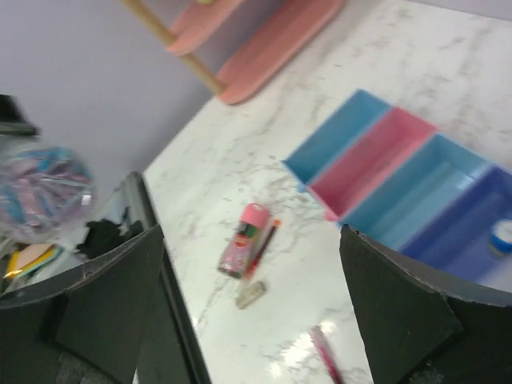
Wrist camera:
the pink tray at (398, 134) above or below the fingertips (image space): above
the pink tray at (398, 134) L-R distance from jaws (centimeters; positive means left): -22.3
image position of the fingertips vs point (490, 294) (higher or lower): higher
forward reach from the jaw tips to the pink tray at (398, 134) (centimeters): 29.2
